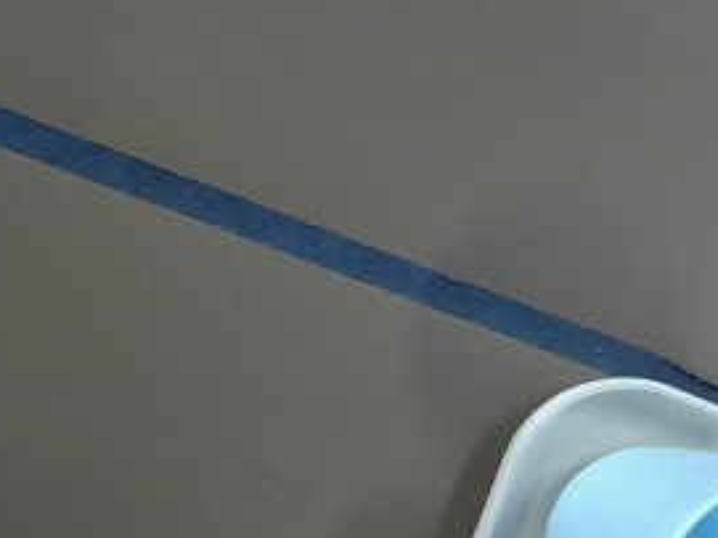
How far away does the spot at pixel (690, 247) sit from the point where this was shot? 0.355 m
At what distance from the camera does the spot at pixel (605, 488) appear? 0.324 m
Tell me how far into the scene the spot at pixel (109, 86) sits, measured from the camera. 0.321 m
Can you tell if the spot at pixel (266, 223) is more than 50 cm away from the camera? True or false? False
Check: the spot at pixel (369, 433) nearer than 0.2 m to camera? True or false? False
